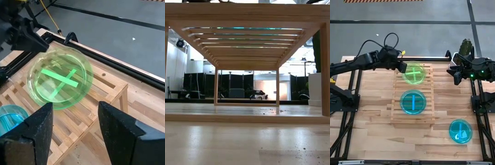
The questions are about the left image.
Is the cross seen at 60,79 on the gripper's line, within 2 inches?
No.
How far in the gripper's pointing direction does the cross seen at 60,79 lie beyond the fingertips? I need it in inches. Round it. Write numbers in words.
Eleven inches.
